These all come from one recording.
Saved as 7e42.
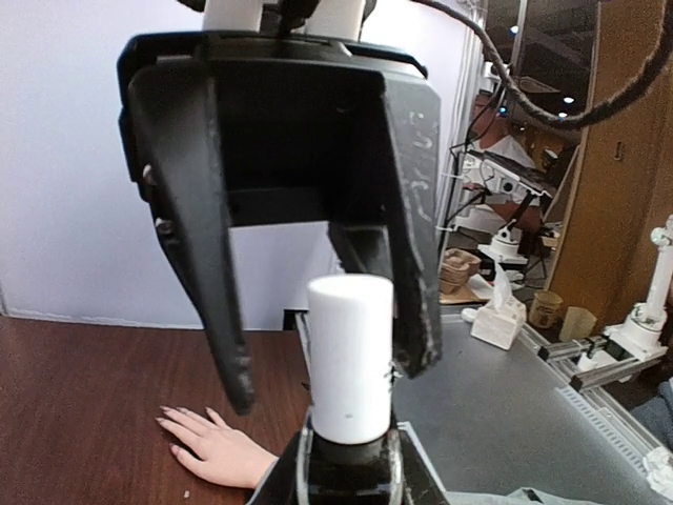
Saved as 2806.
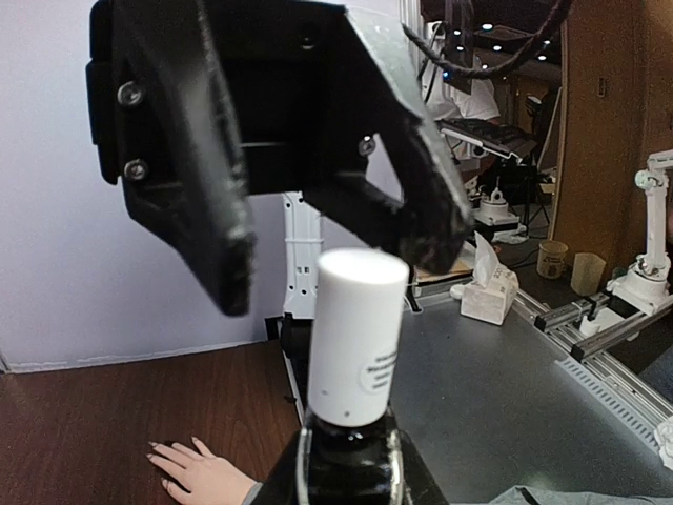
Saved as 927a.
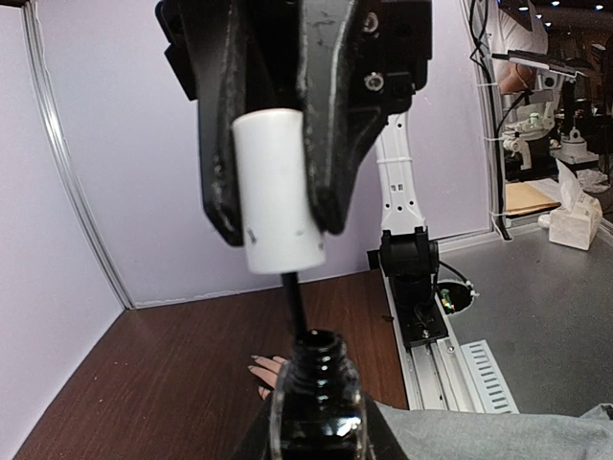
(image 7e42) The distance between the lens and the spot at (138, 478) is 0.320 m.
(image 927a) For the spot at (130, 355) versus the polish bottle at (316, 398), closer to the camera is the polish bottle at (316, 398).
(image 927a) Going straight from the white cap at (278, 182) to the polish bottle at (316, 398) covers 0.045 m.
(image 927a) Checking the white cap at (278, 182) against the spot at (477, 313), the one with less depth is the white cap at (278, 182).
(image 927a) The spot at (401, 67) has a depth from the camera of 0.107 m.
